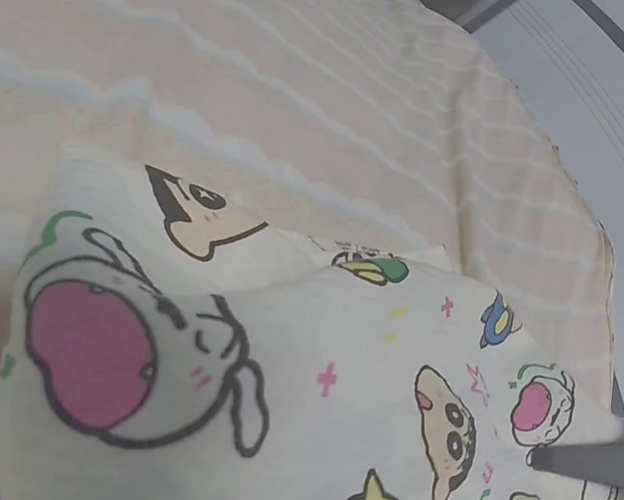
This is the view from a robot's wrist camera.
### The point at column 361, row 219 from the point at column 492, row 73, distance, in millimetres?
Around 648 mm.

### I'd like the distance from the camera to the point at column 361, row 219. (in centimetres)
Around 23.0 cm.

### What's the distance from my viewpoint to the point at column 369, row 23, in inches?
Around 22.8 in.

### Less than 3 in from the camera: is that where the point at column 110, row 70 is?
No.

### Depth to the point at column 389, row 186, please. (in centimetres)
Around 28.6 cm.

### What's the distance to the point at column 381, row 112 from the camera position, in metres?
Around 0.366 m.

